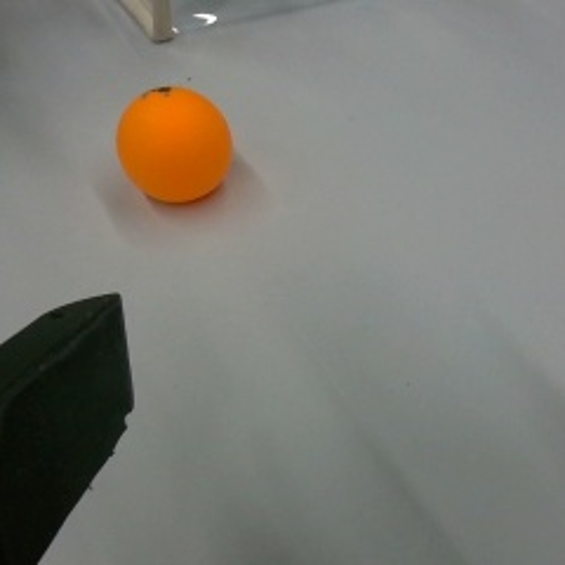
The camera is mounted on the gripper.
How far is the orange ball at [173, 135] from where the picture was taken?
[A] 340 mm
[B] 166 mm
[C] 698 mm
[B]

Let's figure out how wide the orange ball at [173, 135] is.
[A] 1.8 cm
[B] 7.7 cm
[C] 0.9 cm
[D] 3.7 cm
[D]

